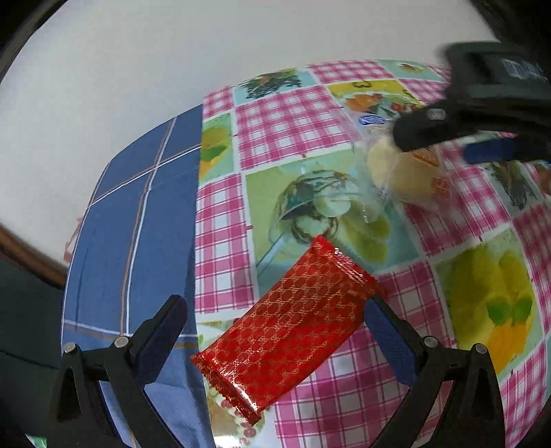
Which one's nearer, the surface at (169, 182) or the surface at (137, 296)? Answer in a sentence.
Answer: Measured from the camera, the closer of the surface at (169, 182) and the surface at (137, 296) is the surface at (137, 296).
Camera-to-surface at (319, 128) range, in inches? Answer in a sentence.
Answer: The surface at (319, 128) appears at a camera distance of 7.6 inches.
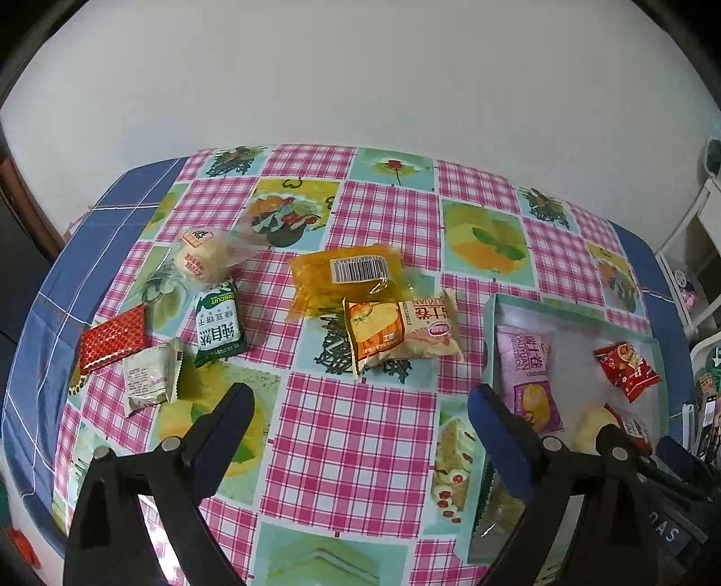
Which one's nearer, the surface at (317, 527) or the surface at (442, 446)? Answer in a sentence.
Answer: Measured from the camera, the closer of the surface at (317, 527) and the surface at (442, 446) is the surface at (317, 527).
Camera-to-surface at (420, 359) range, in inches? Answer in a sentence.
Answer: The surface at (420, 359) appears at a camera distance of 9.0 inches.
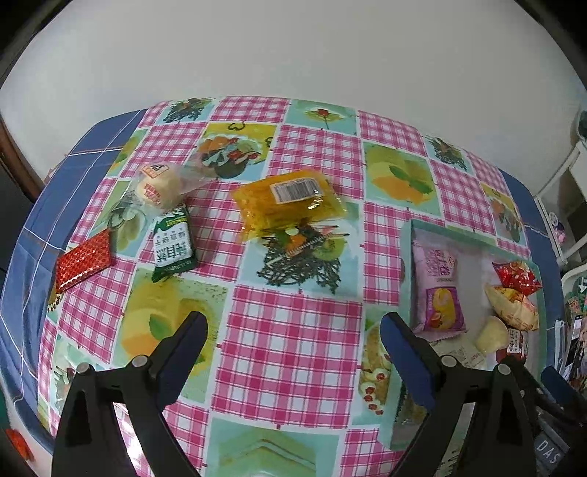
Which one's nearer, the surface at (342, 241) or the surface at (301, 128)? Answer in a sentence.
Answer: Measured from the camera, the closer of the surface at (342, 241) and the surface at (301, 128) is the surface at (342, 241).
Camera-to-surface at (223, 324) range, in inches? Answer in a sentence.
Answer: The surface at (223, 324) appears at a camera distance of 7.5 inches.
